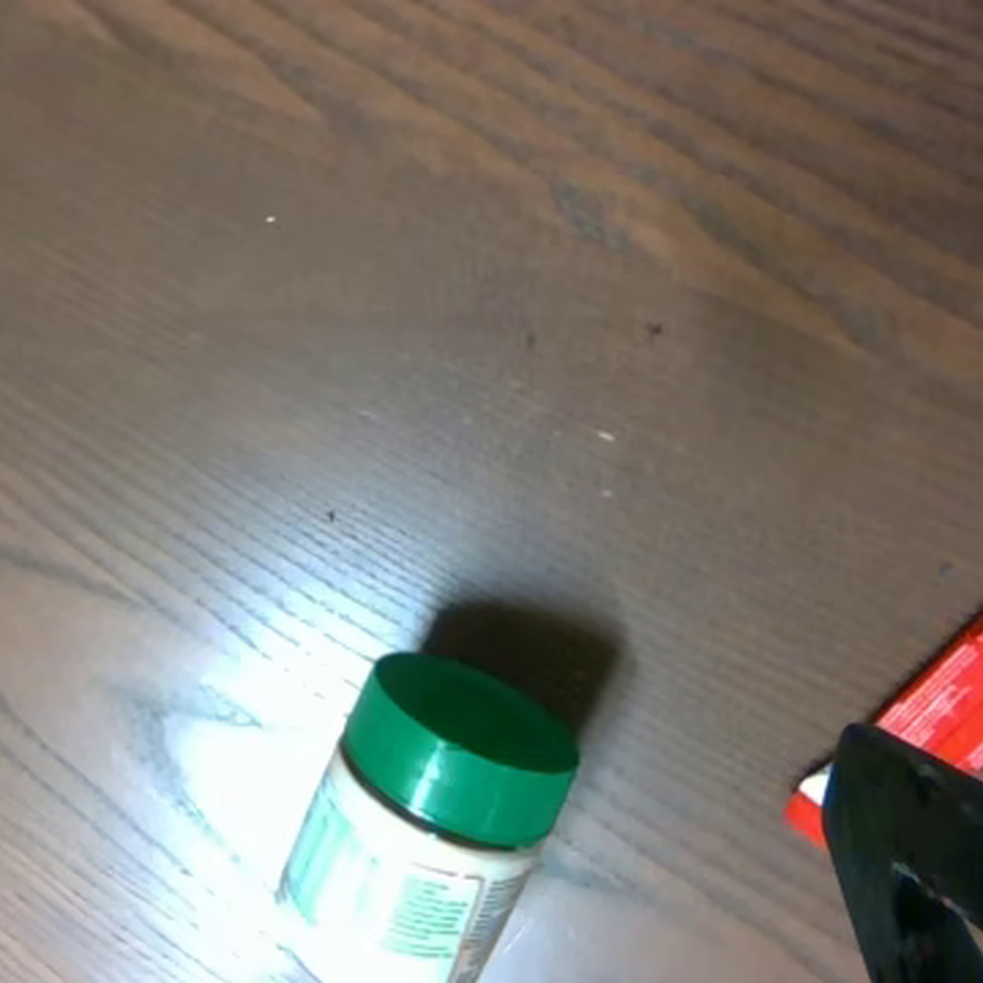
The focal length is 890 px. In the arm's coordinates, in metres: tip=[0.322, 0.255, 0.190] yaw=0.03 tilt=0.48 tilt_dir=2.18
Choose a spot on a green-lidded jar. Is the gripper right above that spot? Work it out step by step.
Green-lidded jar: pixel (446, 779)
Where the gripper would land: (536, 580)
Gap right in the image ≈ -0.016 m
Gap up in the image ≈ -0.045 m
Image right, in the arm's axes = (cos(yaw), sin(yaw)) = (cos(0.03), sin(0.03)) = (1.000, 0.030)
Image up, in the arm's axes = (-sin(yaw), cos(yaw)) = (-0.030, 1.000)
Move = gap right * image right + gap up * image up = -0.016 * (1.000, 0.030) + (-0.045) * (-0.030, 1.000) = (-0.015, -0.045) m
Target = tip + move = (0.322, 0.255) + (-0.015, -0.045) = (0.307, 0.210) m
Length of the move = sqrt((-0.015)^2 + (-0.045)^2) = 0.047 m
Lined up (within 0.02 m)? 0.047 >= 0.02, so no
